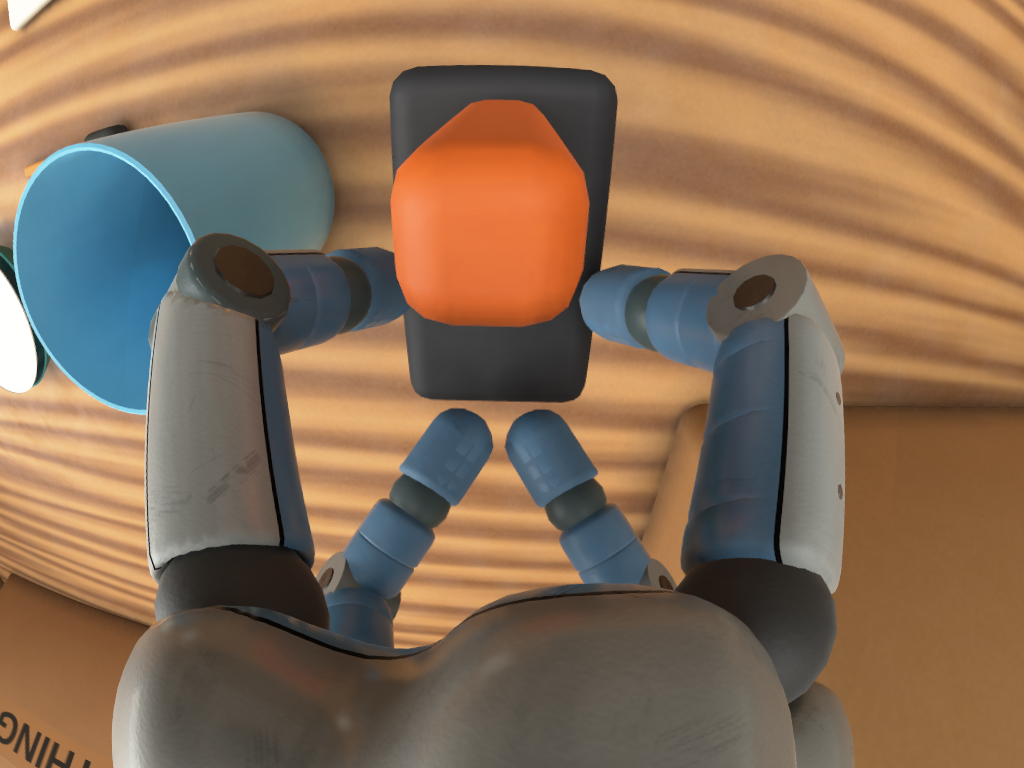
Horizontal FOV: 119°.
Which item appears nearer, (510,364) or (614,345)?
(510,364)

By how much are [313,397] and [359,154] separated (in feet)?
0.624

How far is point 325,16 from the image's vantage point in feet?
0.717

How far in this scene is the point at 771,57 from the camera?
22.9cm

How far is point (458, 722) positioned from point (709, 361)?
0.080 meters

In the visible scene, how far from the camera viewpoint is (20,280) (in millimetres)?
143

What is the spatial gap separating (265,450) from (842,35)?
37.7cm

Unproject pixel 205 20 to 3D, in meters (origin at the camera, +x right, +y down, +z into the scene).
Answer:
(-0.195, -0.231, 0.209)

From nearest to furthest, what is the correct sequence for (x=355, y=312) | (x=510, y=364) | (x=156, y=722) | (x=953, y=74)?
(x=156, y=722) < (x=355, y=312) < (x=510, y=364) < (x=953, y=74)

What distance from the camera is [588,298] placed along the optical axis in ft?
0.426

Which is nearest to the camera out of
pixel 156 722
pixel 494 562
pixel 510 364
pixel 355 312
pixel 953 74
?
pixel 156 722

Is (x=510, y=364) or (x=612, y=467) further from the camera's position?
(x=612, y=467)

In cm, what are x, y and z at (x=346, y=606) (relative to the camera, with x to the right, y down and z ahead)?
(-4.4, 5.9, 11.6)

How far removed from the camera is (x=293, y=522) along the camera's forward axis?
55 millimetres

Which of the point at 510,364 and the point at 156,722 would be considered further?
the point at 510,364

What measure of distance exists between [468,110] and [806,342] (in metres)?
0.070

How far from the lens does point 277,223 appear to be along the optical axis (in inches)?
8.04

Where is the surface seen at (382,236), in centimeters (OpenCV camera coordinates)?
(-8.3, -9.4, 29.8)

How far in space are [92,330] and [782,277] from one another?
0.292m

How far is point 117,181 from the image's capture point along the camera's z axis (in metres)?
0.191

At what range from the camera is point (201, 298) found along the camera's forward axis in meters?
0.065

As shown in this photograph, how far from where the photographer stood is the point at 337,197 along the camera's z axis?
28.2cm

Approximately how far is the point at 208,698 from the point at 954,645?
33.0 cm
